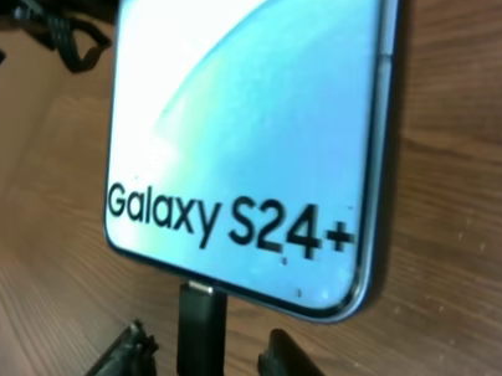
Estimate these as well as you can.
distance from fingertips to the phone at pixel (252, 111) in centimetres? Write numbers in words.
six centimetres

